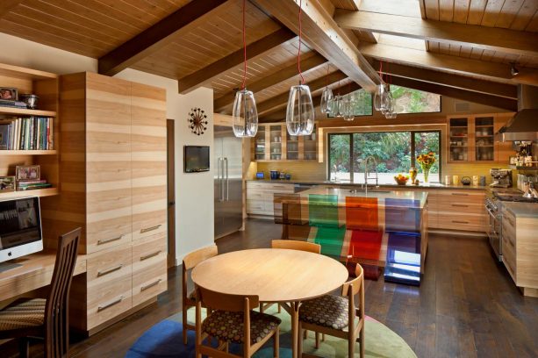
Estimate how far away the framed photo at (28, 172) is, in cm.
314.3
